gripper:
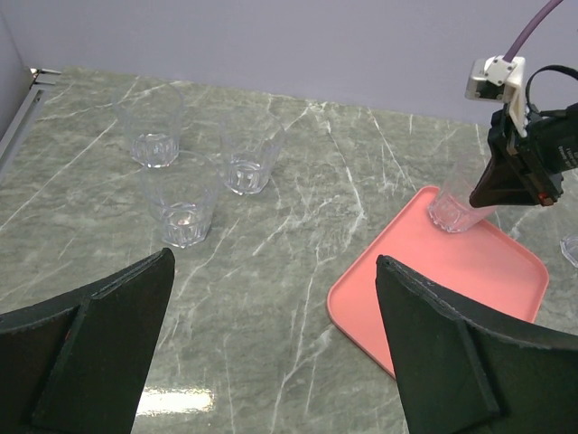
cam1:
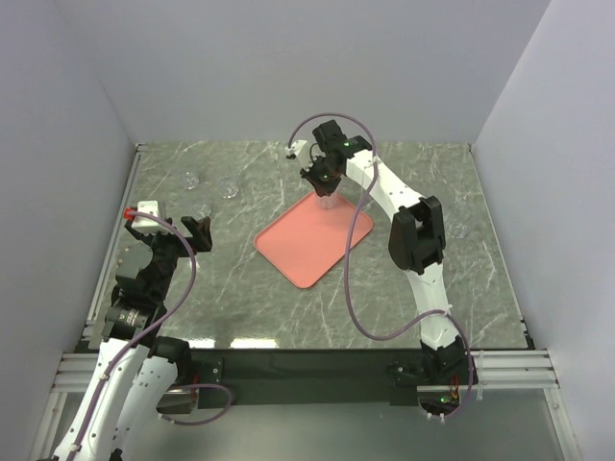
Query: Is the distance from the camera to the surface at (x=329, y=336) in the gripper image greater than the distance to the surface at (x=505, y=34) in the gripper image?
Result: no
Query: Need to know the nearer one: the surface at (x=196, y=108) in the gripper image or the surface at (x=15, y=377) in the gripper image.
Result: the surface at (x=15, y=377) in the gripper image
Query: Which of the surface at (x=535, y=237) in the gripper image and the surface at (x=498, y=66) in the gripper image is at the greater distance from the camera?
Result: the surface at (x=535, y=237) in the gripper image
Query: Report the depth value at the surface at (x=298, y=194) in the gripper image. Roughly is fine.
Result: 0.51 meters
